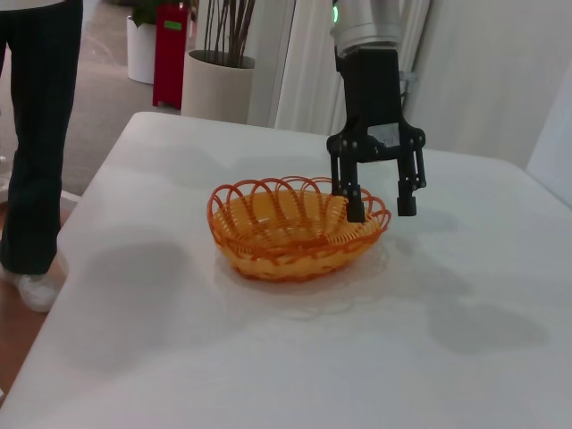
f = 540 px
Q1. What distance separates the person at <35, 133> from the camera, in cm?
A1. 132.6

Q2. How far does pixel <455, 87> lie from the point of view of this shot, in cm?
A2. 139.6

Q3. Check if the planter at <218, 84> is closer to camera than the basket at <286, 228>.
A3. No

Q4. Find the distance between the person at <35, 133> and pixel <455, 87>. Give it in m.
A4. 1.052

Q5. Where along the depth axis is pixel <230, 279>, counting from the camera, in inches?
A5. 17.5

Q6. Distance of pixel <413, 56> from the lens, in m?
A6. 1.661

